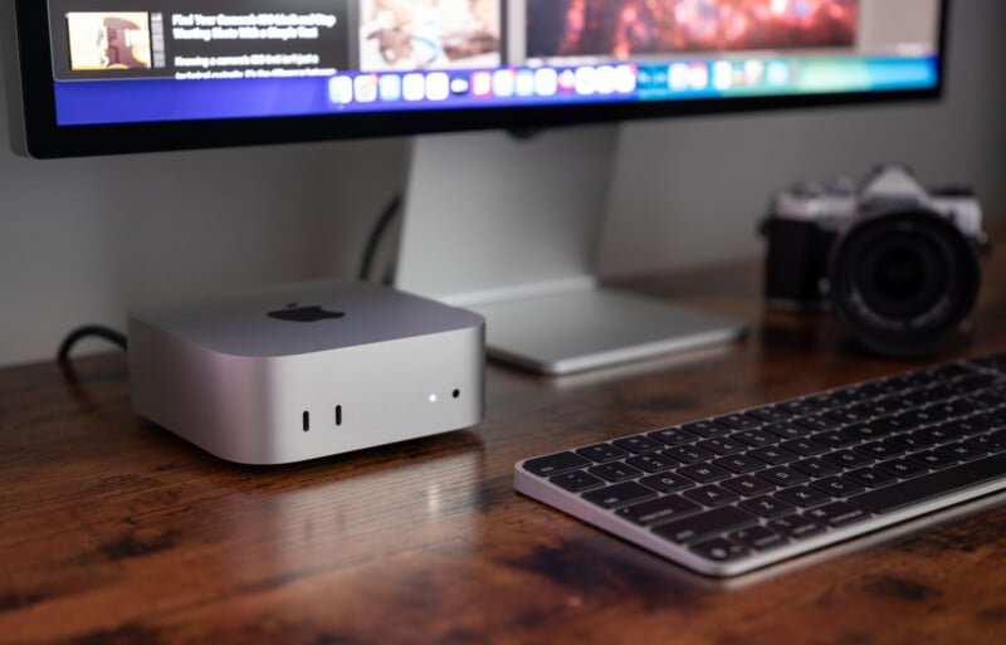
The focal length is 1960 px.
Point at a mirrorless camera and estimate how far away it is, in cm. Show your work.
Position in the image: (878, 257)
Endpoints: (762, 229), (978, 279)
Size in pixels = √((978 − 762)² + (279 − 229)²) = 222 px
Actual size ≈ 12.2 cm
Depth = focal length × actual size / size in pixels = 1960 × 12.2 / 222 = 107.7 cm
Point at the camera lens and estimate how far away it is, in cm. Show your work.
Position in the image: (903, 281)
Endpoints: (835, 304), (976, 255)
Size in pixels = √((976 − 835)² + (304 − 255)²) = 149 px
Actual size ≈ 8.1 cm
Depth = focal length × actual size / size in pixels = 1960 × 8.1 / 149 = 106.6 cm
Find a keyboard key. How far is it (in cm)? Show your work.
Position in the image: (706, 524)
Endpoints: (654, 532), (753, 516)
Size in pixels = √((753 − 654)² + (532 − 516)²) = 100 px
Actual size ≈ 4.2 cm
Depth = focal length × actual size / size in pixels = 1960 × 4.2 / 100 = 82.3 cm
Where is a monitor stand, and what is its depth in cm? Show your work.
Position in the image: (533, 252)
Endpoints: (413, 154), (667, 352)
Size in pixels = √((667 − 413)² + (352 − 154)²) = 322 px
Actual size ≈ 18.2 cm
Depth = focal length × actual size / size in pixels = 1960 × 18.2 / 322 = 110.8 cm
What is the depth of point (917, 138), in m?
1.49
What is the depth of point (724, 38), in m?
1.10
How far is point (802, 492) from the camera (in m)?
0.84
